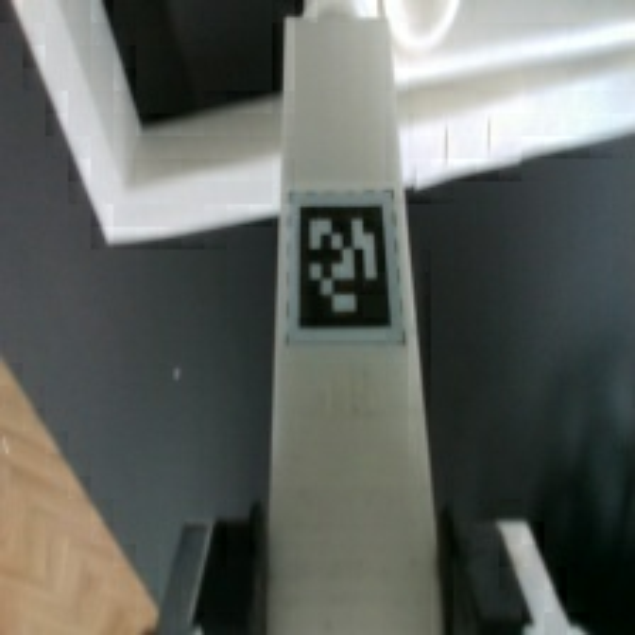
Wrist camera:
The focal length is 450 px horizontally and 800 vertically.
Q: Where along the depth axis is the surface at 174,222, counting from the camera (centimetres)? Answer in a sentence.
A: Looking through the camera, the surface at 174,222 is about 24.5cm away.
Q: Any idea how far the surface at 582,128 is from the surface at 494,489 (centimetres)? Answer in a sentence.
A: Going straight from the surface at 582,128 to the surface at 494,489 covers 24.1cm.
Q: Please report the distance between the lens and the surface at 582,128. In centimetres, please. Answer in a sentence.
A: The surface at 582,128 has a depth from the camera of 21.2cm.
Q: From this vantage point, how far off is the surface at 43,517 (centimetres)? Answer in a sentence.
A: The photo places the surface at 43,517 at a depth of 203.5cm.
Q: Where along the depth axis is the surface at 494,489, counting from the camera (centimetres)? Answer in a sentence.
A: Relative to the camera, the surface at 494,489 sits at a depth of 40.6cm.
Q: Quick check: how far is the surface at 174,222 from the surface at 525,131 (centimetres)? Answer in a sentence.
A: The distance from the surface at 174,222 to the surface at 525,131 is 18.1cm.
